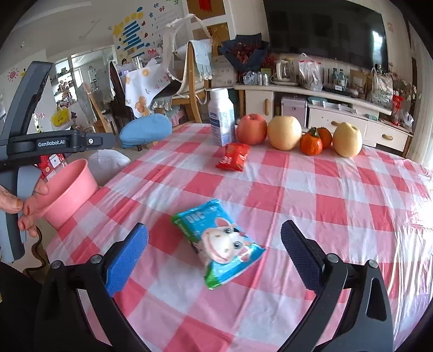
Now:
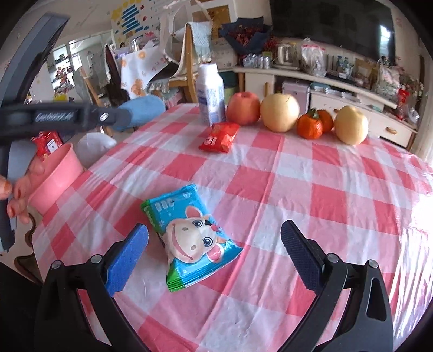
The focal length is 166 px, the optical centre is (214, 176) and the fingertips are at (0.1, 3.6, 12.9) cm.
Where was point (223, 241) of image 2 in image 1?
[250, 244]
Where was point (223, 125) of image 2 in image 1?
[236, 145]
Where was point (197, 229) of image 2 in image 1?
[228, 235]
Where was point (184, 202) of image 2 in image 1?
[213, 214]
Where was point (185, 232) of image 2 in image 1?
[218, 239]
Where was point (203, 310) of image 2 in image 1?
[236, 303]
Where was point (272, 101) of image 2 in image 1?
[278, 123]
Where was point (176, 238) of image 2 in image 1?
[211, 244]
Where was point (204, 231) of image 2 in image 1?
[234, 237]
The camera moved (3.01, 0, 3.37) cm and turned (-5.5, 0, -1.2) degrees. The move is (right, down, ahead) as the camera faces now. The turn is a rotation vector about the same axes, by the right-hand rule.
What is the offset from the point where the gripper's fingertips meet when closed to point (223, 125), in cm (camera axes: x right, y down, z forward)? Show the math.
In image 1: (236, 145)
Lens distortion: small
Without the rotation = (236, 145) rotated by (5.5, 0, 1.2) degrees = (237, 129)
Shift in x = 237 - 223 = 14 px
Pixels from centre = 237 - 214 = 23 px
Depth = (focal length · move right - pixels from centre · move ahead) / shift = (166 · 3.01 - 23 · 3.37) / 14 = (499.66 - 77.51) / 14 = 422.15 / 14 = 30.2 cm
Right of the camera ≈ 1.8 cm
Down from the camera ≈ -9.7 cm
Offset = (right, down, depth) - fingertips = (1.8, -9.7, 30.2) - (0.1, 3.6, 12.9) = (1.7, -13.3, 17.3) cm
Between the fingers? no
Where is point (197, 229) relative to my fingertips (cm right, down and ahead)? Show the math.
In image 1: (228, 235)
Lens distortion: small
Without the rotation = (228, 235) rotated by (5.5, 0, 1.2) degrees = (227, 218)
Shift in x = 227 - 197 = 30 px
Pixels from centre = 227 - 214 = 13 px
Depth = (focal length · move right - pixels from centre · move ahead) / shift = (166 · 3.01 - 13 · 3.37) / 30 = (499.66 - 43.81) / 30 = 455.85 / 30 = 15.2 cm
Right of the camera ≈ -1.6 cm
Down from the camera ≈ 5.0 cm
Offset = (right, down, depth) - fingertips = (-1.6, 5.0, 15.2) - (0.1, 3.6, 12.9) = (-1.7, 1.4, 2.3) cm
Between the fingers? no
